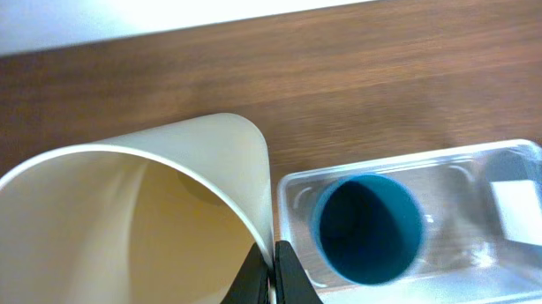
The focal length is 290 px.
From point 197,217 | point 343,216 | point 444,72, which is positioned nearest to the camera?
point 197,217

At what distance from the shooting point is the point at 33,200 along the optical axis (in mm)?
99

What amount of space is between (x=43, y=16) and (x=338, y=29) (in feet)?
1.43

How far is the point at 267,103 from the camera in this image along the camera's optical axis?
1.488 feet

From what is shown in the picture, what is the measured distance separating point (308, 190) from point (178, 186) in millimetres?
279

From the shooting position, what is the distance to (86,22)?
42.8 centimetres

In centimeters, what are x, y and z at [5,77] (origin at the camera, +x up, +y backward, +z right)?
(12.3, -47.3, -43.5)

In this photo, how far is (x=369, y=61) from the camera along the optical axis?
45.9 centimetres

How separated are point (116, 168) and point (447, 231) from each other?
45.1 centimetres

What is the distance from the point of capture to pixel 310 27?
0.47m

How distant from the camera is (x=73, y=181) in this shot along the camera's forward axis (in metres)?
0.11

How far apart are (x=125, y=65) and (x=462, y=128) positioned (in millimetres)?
546

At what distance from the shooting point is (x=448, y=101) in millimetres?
447

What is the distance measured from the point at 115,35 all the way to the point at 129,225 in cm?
44.2

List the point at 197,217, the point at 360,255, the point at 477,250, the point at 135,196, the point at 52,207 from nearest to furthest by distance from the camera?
the point at 52,207
the point at 135,196
the point at 197,217
the point at 360,255
the point at 477,250

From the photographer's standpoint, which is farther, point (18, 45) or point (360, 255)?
point (18, 45)

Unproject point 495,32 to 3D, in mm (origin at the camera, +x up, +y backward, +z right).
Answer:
(196, -461, 367)

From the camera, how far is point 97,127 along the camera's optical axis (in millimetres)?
456

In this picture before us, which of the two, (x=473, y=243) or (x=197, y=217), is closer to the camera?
(x=197, y=217)

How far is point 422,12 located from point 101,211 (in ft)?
1.76

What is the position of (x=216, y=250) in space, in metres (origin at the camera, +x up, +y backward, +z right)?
(-0.054, -0.157, -0.030)

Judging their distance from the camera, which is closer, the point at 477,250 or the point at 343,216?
the point at 343,216

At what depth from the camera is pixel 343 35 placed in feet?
1.53
